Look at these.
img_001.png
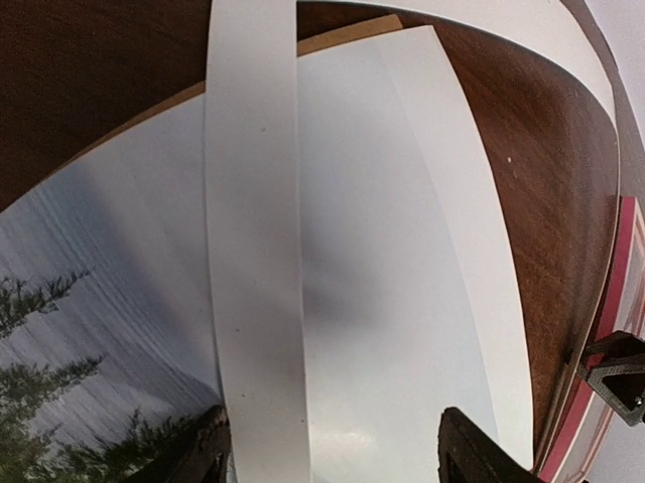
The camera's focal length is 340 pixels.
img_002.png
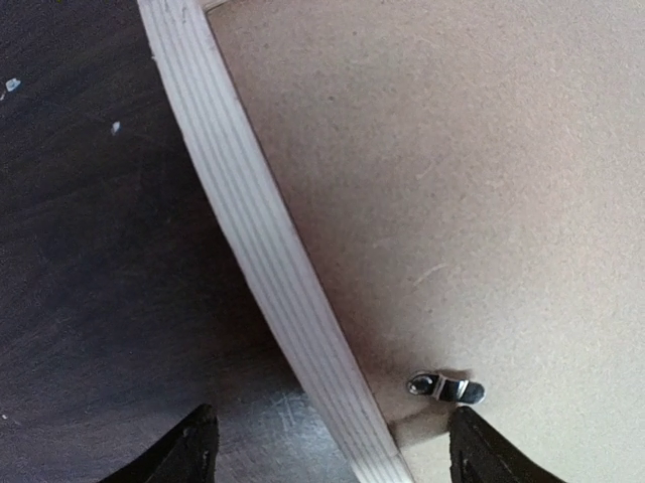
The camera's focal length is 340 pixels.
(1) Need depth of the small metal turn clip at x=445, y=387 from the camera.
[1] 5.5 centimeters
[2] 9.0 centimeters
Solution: 2
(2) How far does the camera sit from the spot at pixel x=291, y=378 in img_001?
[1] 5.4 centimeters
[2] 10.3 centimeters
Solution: 2
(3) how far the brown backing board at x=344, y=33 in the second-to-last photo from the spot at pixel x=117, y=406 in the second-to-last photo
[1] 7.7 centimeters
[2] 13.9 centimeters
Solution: 2
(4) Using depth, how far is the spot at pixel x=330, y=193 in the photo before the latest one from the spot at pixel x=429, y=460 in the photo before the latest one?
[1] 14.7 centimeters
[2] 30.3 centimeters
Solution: 1
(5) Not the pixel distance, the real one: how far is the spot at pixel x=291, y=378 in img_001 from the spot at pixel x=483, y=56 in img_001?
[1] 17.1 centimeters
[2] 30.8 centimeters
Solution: 1
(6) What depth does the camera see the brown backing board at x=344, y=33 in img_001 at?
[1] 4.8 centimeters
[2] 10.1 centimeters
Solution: 2
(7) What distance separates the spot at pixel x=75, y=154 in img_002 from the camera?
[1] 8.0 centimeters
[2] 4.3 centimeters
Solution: 1
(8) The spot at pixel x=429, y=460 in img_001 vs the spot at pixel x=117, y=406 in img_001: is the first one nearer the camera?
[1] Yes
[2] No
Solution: 2
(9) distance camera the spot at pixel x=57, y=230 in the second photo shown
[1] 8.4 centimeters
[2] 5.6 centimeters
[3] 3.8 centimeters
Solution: 1
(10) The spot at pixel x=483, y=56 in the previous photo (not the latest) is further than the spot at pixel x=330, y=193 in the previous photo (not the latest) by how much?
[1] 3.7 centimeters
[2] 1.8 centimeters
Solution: 1
